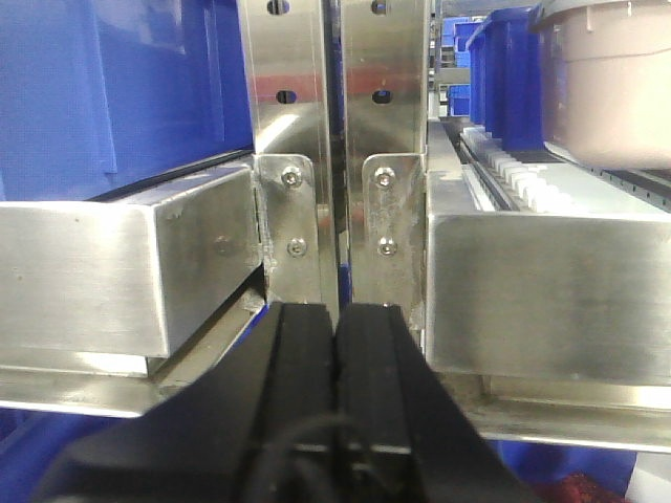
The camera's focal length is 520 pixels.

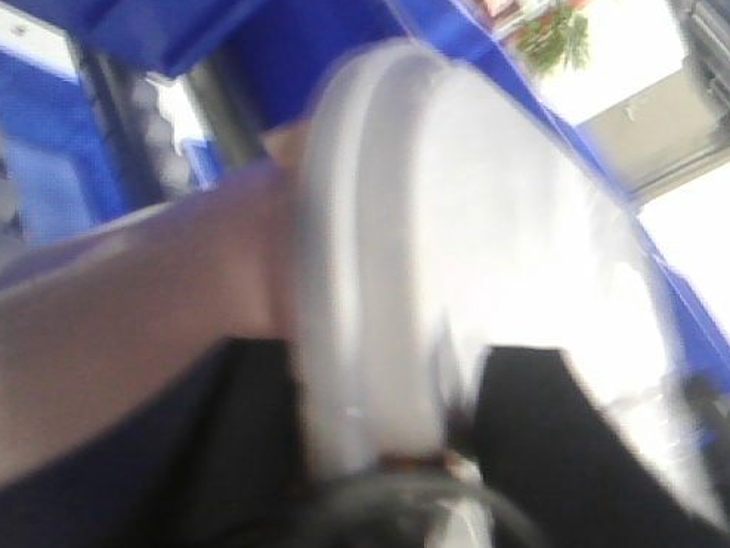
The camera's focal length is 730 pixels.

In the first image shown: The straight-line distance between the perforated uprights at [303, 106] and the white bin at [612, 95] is 24.8 cm.
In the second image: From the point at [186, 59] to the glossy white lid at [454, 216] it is 45.9 cm.
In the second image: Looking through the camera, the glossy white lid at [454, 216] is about 13.4 cm away.
